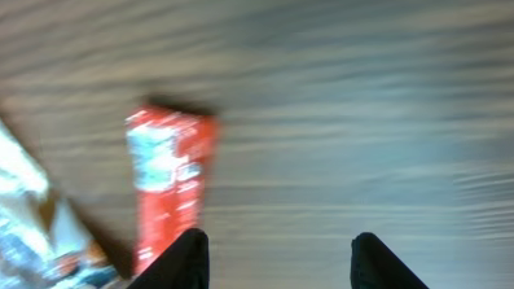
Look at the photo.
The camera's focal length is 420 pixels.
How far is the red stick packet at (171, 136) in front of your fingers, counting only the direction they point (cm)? 7.7 cm
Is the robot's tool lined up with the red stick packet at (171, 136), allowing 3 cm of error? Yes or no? No
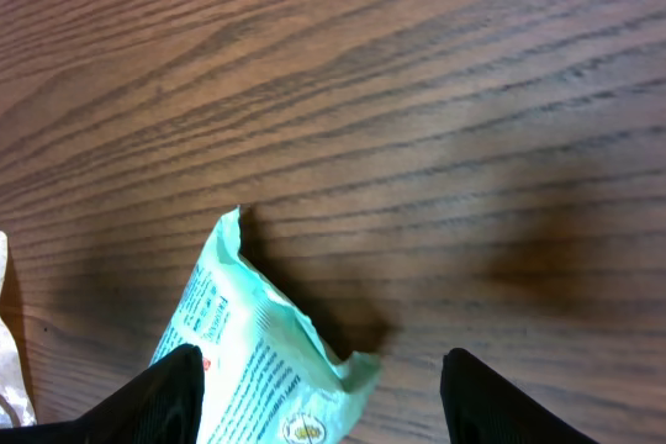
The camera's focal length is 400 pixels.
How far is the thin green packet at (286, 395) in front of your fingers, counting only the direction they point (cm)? 1.3 cm
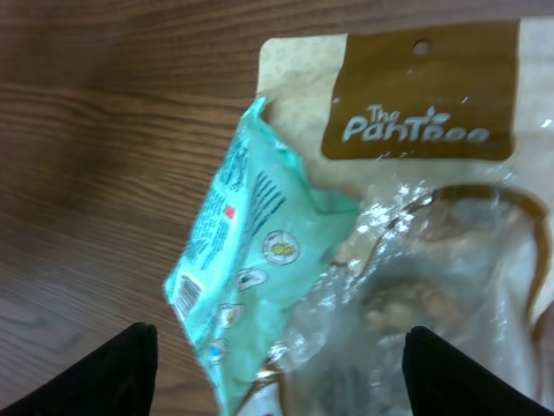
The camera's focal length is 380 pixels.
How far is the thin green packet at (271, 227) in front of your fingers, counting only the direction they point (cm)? 4.2 cm
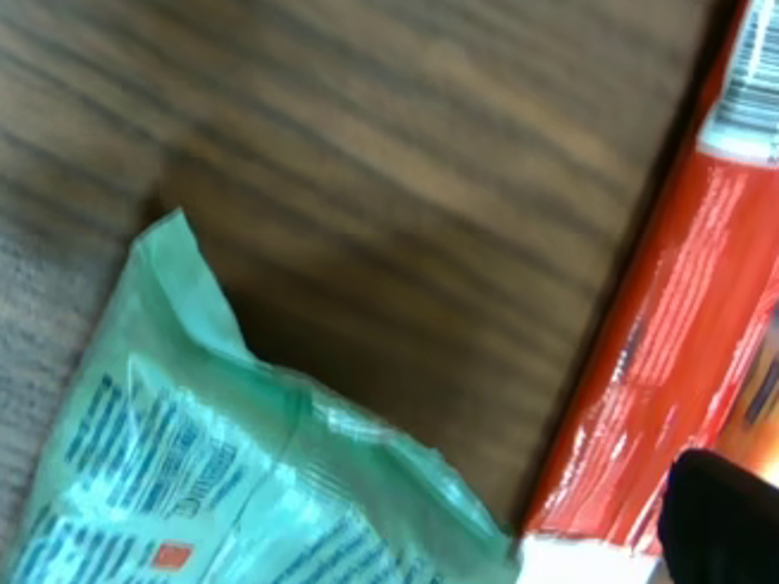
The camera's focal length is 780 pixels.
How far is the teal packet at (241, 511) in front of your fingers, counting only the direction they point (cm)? 1.4 cm
